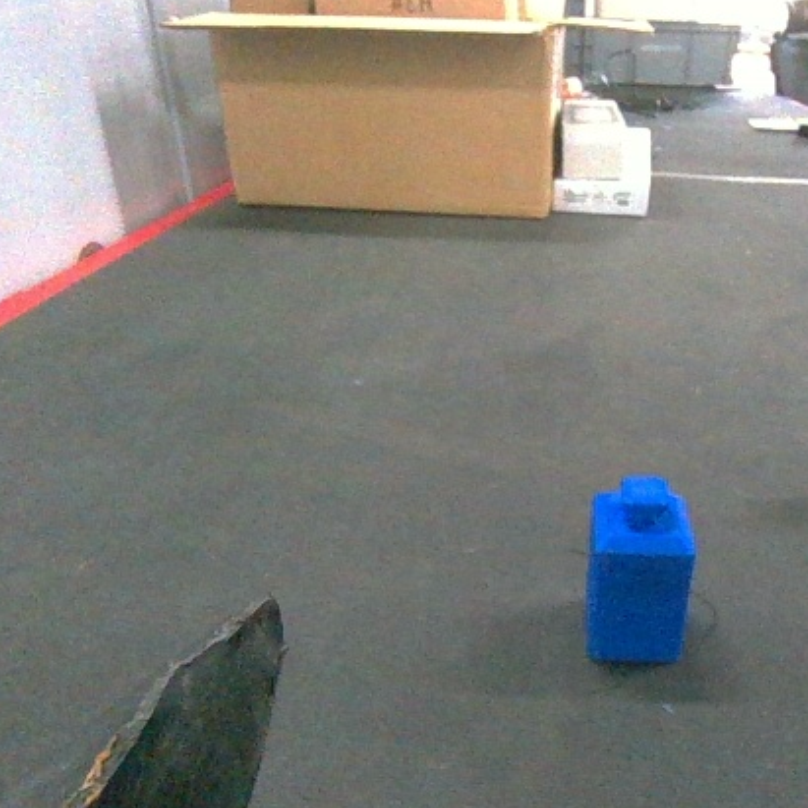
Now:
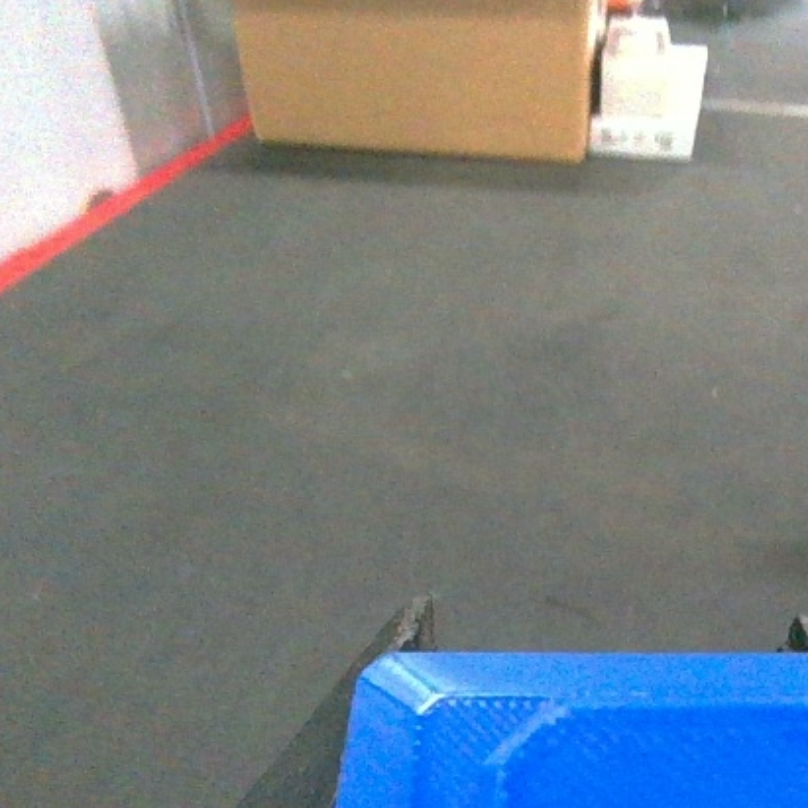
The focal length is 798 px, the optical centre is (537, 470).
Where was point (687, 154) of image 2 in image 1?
[642, 210]
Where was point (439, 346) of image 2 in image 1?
[438, 360]
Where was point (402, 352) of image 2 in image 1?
[404, 365]
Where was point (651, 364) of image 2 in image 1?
[636, 370]
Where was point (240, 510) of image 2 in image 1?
[271, 491]
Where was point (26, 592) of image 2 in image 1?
[71, 562]
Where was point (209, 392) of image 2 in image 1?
[224, 400]
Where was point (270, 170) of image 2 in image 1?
[253, 225]
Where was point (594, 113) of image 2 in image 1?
[557, 175]
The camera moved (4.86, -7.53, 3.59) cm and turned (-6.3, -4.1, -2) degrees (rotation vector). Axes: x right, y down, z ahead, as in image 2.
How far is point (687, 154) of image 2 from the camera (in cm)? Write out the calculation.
Same point in image 1: (642, 210)
Lens distortion: small
Without the rotation = (642, 210) rotated by (6.3, 4.1, 2) degrees = (718, 110)
Shift in y = 110 - 154 = -44 px
Pixels from centre = 110 - 470 = -360 px
Depth = (focal length * move down - pixels from centre * move ahead) / shift = (798 * (-7.53) - (-360) * 3.59) / (-44) = (-6008.94 - (-1292.4)) / (-44) = -4716.54 / (-44) = 107.2 cm
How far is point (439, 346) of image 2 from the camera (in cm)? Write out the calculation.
Same point in image 1: (438, 360)
Lens distortion: small
Without the rotation = (438, 360) rotated by (6.3, 4.1, 2) degrees = (500, 267)
Shift in y = 267 - 346 = -79 px
Pixels from centre = 267 - 470 = -203 px
Depth = (focal length * move down - pixels from centre * move ahead) / shift = (798 * (-7.53) - (-203) * 3.59) / (-79) = (-6008.94 - (-728.77)) / (-79) = -5280.17 / (-79) = 66.8 cm
